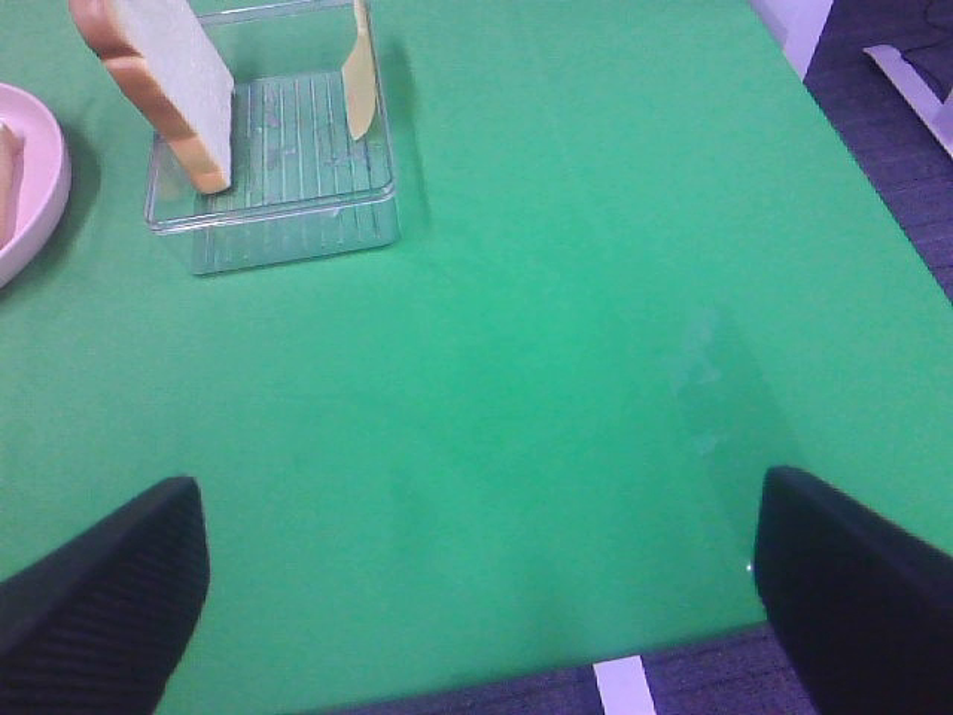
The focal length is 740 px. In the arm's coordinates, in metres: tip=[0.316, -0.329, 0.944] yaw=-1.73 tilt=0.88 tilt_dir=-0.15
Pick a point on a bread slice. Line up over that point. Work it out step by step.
Bread slice: pixel (151, 43)
Where the gripper would land: (473, 661)
Error right in the image ≈ -0.165 m
Error up in the image ≈ 0.291 m
Image right, in the arm's axes = (cos(yaw), sin(yaw)) = (cos(-1.73), sin(-1.73)) = (-0.159, -0.987)
Image up, in the arm's axes = (-sin(yaw), cos(yaw)) = (0.987, -0.159)
Move = error right × image right + error up × image up = -0.165 × (-0.159, -0.987) + 0.291 × (0.987, -0.159) = (0.313, 0.117) m
Target = tip + move = (0.316, -0.329) + (0.313, 0.117) = (0.629, -0.212) m
Distance to move = √(0.313² + 0.117²) = 0.334 m
Lined up before moving (within 0.02 m)? 0.334 ≥ 0.02, so no
